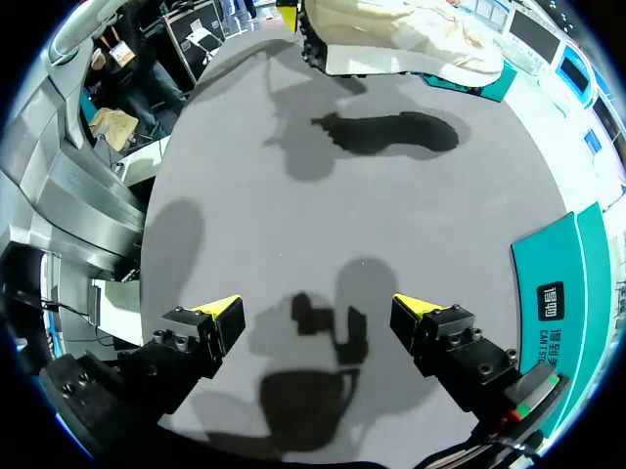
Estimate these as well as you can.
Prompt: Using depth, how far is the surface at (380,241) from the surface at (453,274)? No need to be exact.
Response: 112 millimetres

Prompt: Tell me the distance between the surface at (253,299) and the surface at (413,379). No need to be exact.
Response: 226 millimetres

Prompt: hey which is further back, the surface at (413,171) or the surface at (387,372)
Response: the surface at (413,171)

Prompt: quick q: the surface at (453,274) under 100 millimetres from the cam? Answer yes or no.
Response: no

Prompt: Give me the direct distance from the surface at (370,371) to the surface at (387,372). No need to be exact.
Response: 22 millimetres

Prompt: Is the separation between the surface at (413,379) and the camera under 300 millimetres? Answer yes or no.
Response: yes

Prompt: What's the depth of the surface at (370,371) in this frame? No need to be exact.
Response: 193 millimetres

